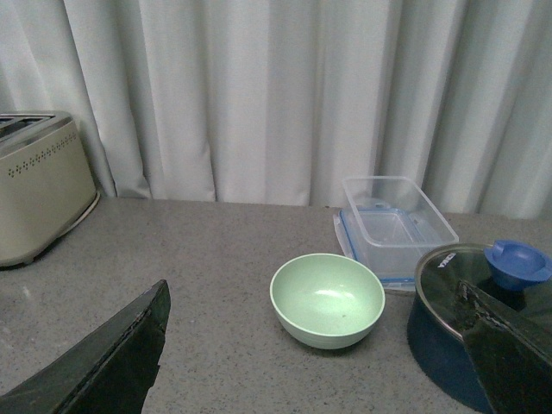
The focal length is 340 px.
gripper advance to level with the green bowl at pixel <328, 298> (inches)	10.1
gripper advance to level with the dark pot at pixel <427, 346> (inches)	6.3
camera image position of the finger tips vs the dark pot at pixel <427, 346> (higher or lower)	higher
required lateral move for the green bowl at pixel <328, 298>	right
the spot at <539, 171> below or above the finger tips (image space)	above
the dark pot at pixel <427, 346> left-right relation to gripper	right
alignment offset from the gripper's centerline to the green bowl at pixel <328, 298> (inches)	2.3 right, then 10.0 down
